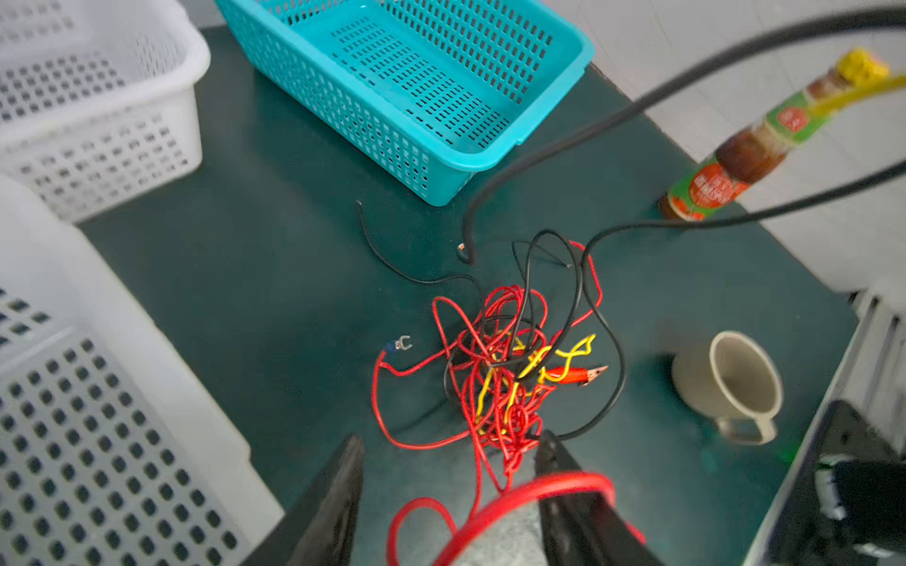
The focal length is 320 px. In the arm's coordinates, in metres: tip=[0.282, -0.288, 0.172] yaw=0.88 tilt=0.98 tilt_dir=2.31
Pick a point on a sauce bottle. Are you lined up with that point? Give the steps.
Sauce bottle: pixel (753, 152)
Spot straight below the gripper: (397, 457)
Error right in the picture ≈ 0.321 m
Error up in the picture ≈ 0.242 m
Picture right, in the arm's axes = (cos(yaw), sin(yaw)) = (cos(0.88), sin(0.88)) = (0.637, 0.771)
Picture up, in the arm's axes = (-sin(yaw), cos(yaw)) = (-0.771, 0.637)
Move = error right · picture right + error up · picture up = 0.321 · (0.637, 0.771) + 0.242 · (-0.771, 0.637) = (0.018, 0.402) m
New position = tip + move = (0.282, -0.288) + (0.018, 0.402) = (0.300, 0.114) m
Length of the move = √(0.018² + 0.402²) = 0.402 m
Lined up (within 0.02 m)? 0.402 ≥ 0.02, so no
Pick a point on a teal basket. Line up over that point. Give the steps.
Teal basket: pixel (435, 81)
Spot straight below the gripper: (397, 457)
Error right in the picture ≈ 0.021 m
Error up in the picture ≈ 0.405 m
Picture right, in the arm's axes = (cos(yaw), sin(yaw)) = (cos(0.88), sin(0.88)) = (0.637, 0.771)
Picture up, in the arm's axes = (-sin(yaw), cos(yaw)) = (-0.771, 0.637)
Move = error right · picture right + error up · picture up = 0.021 · (0.637, 0.771) + 0.405 · (-0.771, 0.637) = (-0.299, 0.274) m
New position = tip + move = (0.282, -0.288) + (-0.299, 0.274) = (-0.017, -0.014) m
Length of the move = √((-0.299)² + 0.274²) = 0.406 m
Lined up before moving (within 0.02 m)? 0.406 ≥ 0.02, so no
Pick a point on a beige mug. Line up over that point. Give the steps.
Beige mug: pixel (737, 370)
Spot straight below the gripper: (397, 457)
Error right in the picture ≈ 0.303 m
Error up in the picture ≈ 0.062 m
Picture right, in the arm's axes = (cos(yaw), sin(yaw)) = (cos(0.88), sin(0.88)) = (0.637, 0.771)
Picture up, in the arm's axes = (-sin(yaw), cos(yaw)) = (-0.771, 0.637)
Move = error right · picture right + error up · picture up = 0.303 · (0.637, 0.771) + 0.062 · (-0.771, 0.637) = (0.145, 0.273) m
New position = tip + move = (0.282, -0.288) + (0.145, 0.273) = (0.427, -0.015) m
Length of the move = √(0.145² + 0.273²) = 0.309 m
Lined up before moving (within 0.02 m)? 0.309 ≥ 0.02, so no
